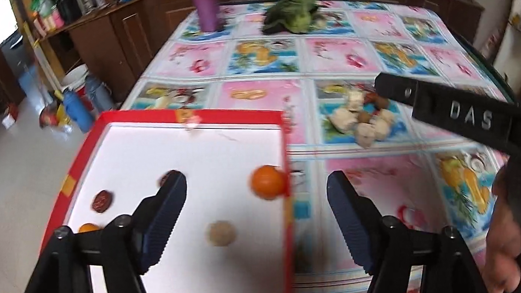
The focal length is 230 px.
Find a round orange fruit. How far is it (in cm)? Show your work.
Pixel: (268, 182)
Opposite edges: (249, 182), (287, 182)
Size in pixels = 287 - 249 = 38 px
True size: about 3.6 cm
Depth = focal length * true size / size in pixels = 230 * 3.6 / 38 = 21.8 cm
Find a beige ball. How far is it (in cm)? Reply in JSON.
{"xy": [221, 233], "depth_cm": 18.3}
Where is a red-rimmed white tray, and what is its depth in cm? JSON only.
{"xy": [190, 116], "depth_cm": 27.8}
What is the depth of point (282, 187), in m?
0.209
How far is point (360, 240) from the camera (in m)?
0.070
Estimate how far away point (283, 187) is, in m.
0.209
